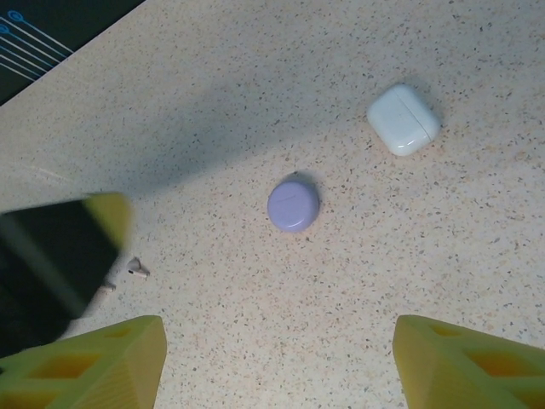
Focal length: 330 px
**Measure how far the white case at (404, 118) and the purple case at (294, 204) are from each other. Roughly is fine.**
0.12 m

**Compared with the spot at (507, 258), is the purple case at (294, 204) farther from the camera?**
yes

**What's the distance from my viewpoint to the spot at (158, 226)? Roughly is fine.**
0.40 m

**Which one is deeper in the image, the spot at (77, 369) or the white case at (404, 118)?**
the white case at (404, 118)

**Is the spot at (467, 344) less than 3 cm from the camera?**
no

